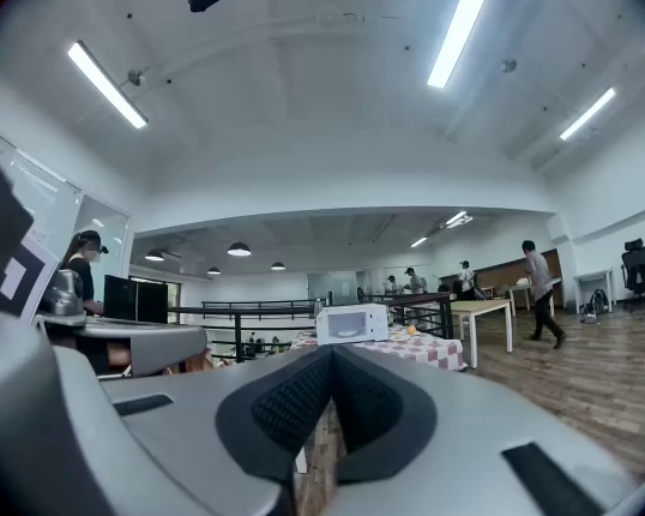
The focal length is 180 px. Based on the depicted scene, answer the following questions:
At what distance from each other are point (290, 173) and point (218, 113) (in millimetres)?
1315

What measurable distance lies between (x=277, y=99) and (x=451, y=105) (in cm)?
235.9

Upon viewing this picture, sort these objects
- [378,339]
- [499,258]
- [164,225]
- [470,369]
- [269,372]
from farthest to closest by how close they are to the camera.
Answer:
1. [499,258]
2. [164,225]
3. [470,369]
4. [378,339]
5. [269,372]

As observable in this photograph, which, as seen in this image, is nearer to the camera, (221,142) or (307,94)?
(307,94)

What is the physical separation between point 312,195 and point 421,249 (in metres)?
4.268

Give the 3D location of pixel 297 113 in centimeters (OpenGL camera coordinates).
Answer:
(-35.4, 195.9, -204.8)

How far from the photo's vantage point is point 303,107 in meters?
1.959

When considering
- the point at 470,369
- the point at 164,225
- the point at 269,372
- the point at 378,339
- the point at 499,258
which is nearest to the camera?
the point at 269,372

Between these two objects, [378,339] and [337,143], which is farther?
[337,143]

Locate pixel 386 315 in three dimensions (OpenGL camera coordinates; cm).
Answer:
(44.8, -40.5, -120.1)

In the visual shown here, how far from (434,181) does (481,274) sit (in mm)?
3764

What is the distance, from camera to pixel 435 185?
217.5cm

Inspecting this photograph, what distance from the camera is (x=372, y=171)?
2236 millimetres

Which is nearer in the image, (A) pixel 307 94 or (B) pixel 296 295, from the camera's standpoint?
(A) pixel 307 94

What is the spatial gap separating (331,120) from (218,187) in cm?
185.3

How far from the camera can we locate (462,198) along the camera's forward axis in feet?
6.978

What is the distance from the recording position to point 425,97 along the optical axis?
65.94 inches

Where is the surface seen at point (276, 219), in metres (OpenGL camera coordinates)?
(-0.618, 0.517, -2.345)

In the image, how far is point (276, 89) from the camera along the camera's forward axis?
165.0cm

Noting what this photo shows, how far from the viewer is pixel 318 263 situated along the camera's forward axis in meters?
5.399

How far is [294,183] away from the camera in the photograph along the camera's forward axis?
224.0cm

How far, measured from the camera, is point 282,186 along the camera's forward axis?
2238 mm

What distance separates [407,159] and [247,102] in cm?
229.9
